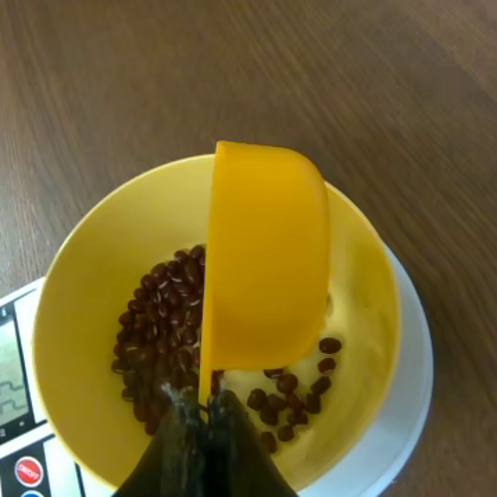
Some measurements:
Rotating the image by a half turn, which half holds the scale at [14, 462], right or left?

right

If you stood where the camera is, facing the same way, which way, left or right, would you turn your head to look straight at the scale at [14, 462]?

left

Which image half, left or right, should the arm drop a lid in so it is on the other side from the part of the bowl at [147, 221]?

right

Pushing it away from the image centre, which direction does the bowl at [147, 221] go: left or right?

left

